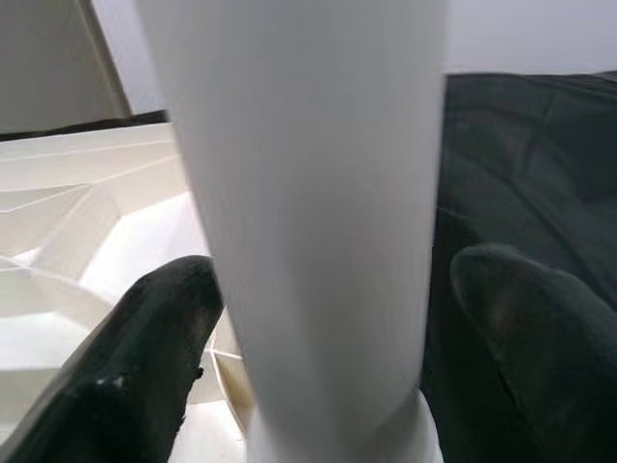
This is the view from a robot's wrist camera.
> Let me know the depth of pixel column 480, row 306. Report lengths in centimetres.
Looks like 8.7 centimetres.
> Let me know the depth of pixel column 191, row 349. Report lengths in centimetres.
Looks like 7.4 centimetres.
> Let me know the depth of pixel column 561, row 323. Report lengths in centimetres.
Looks like 6.6 centimetres.
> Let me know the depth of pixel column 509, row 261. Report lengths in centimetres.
Looks like 8.6 centimetres.
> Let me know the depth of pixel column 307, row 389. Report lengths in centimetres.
Looks like 6.7 centimetres.
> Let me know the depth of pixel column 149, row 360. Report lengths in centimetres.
Looks like 6.3 centimetres.
